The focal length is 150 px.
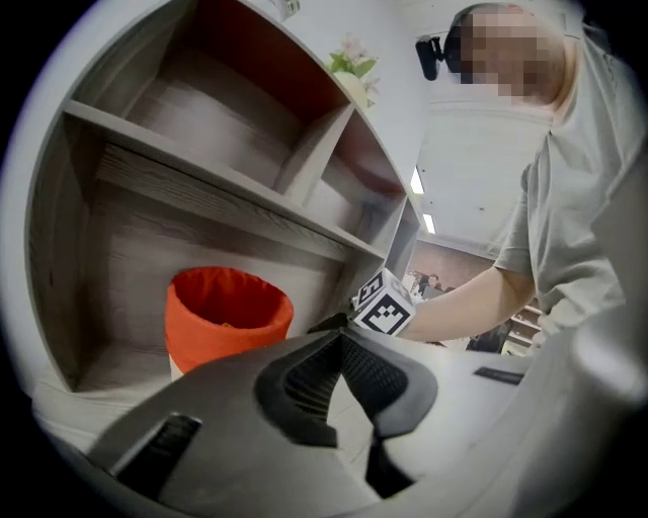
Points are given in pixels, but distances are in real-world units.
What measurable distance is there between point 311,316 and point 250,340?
0.343 m

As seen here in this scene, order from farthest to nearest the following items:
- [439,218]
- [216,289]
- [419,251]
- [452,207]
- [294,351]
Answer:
[419,251] → [439,218] → [452,207] → [216,289] → [294,351]

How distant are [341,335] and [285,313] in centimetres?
14.5

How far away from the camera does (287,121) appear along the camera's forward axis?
24.3 centimetres

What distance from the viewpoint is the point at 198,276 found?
19.7cm

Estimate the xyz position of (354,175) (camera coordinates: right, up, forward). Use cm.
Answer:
(7.1, 23.7, 42.1)

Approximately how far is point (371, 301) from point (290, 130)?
350mm

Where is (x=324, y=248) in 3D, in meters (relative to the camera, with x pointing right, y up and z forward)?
(-0.017, 0.018, 0.408)

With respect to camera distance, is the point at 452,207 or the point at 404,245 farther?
the point at 452,207

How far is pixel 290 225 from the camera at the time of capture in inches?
12.27

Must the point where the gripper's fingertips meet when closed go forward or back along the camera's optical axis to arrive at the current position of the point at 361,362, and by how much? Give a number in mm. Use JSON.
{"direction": "back", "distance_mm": 33}

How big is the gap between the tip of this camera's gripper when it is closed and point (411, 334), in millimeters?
201

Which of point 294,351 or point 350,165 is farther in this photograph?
point 350,165

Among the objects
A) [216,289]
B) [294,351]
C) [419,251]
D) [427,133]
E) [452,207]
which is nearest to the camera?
[294,351]

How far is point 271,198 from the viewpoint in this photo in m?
0.163

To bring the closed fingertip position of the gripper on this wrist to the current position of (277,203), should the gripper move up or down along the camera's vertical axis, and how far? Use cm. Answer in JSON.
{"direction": "up", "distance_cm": 11.5}

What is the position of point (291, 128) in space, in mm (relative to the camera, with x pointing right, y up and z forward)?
(-81, 258, 255)

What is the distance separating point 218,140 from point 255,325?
1.133 ft

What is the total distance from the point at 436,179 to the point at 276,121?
9.724ft

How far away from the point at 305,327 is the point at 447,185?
3132mm

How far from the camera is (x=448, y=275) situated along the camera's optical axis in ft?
14.090

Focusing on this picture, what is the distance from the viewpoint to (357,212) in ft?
1.566

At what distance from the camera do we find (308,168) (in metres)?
0.208

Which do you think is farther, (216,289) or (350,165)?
(350,165)

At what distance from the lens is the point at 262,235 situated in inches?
11.23

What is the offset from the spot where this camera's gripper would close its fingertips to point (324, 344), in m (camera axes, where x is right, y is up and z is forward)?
(-0.012, -0.001, -0.025)

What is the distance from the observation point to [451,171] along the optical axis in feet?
6.006
